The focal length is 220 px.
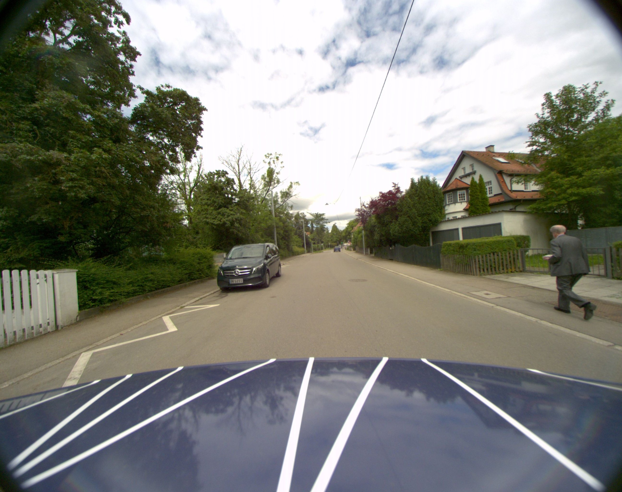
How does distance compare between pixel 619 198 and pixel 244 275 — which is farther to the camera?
pixel 619 198

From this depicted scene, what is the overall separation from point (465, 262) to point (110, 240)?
1460 cm

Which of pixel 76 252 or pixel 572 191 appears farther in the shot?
pixel 572 191

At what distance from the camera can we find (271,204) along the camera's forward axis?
29686 mm

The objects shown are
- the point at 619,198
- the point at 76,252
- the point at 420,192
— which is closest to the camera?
the point at 76,252

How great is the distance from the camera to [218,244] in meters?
21.6

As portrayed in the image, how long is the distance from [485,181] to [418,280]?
633 inches

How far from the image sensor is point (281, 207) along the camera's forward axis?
1202 inches

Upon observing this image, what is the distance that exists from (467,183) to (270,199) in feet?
80.2

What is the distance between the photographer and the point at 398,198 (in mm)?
16866

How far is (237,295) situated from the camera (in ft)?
27.2

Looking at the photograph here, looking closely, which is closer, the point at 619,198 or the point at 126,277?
the point at 126,277

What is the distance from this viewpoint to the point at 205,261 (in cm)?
1152

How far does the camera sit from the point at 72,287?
17.4 ft

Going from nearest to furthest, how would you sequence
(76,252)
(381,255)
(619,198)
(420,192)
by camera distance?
(76,252) < (619,198) < (420,192) < (381,255)

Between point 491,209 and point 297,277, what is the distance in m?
20.6

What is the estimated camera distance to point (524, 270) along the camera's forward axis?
8.00 meters

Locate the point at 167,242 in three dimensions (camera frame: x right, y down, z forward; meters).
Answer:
(-7.20, -0.27, 10.88)

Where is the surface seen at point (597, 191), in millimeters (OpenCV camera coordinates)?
(13039, -2587, 9981)

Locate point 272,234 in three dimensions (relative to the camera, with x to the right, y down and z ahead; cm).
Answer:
(-544, -191, 2997)

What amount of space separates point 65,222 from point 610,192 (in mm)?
21364

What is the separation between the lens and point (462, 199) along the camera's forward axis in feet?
87.3

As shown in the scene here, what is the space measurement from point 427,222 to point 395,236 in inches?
95.8
